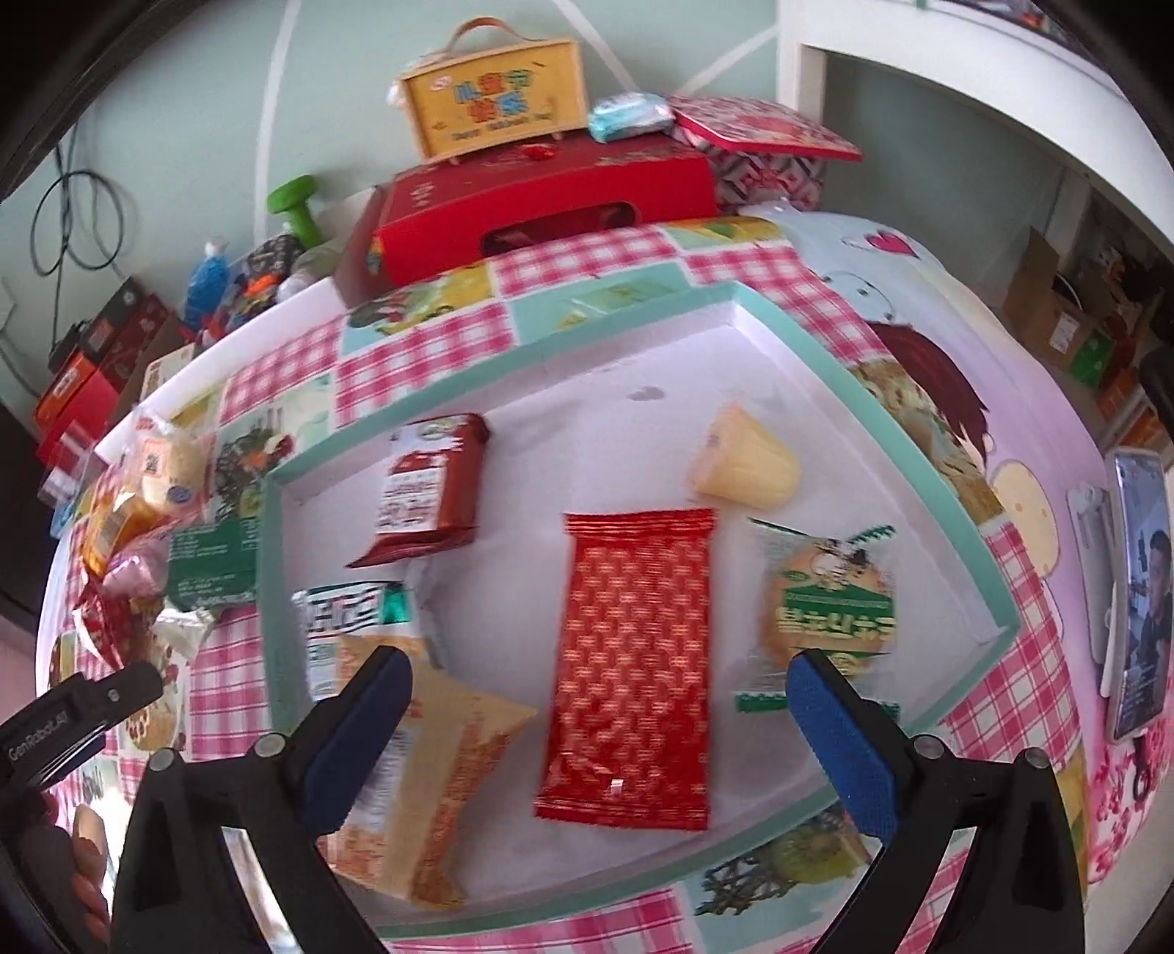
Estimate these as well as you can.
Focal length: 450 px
### Give the 3D distance separating the round cracker at column 830, row 610 and the dark red packet at column 425, row 492.
Best guess: 0.167 meters.

### depth of the dark red packet at column 425, row 492
0.185 meters from the camera.

### How far off is the jelly cup at column 741, row 464 from the tray at column 946, row 505?
Close to 0.096 meters.

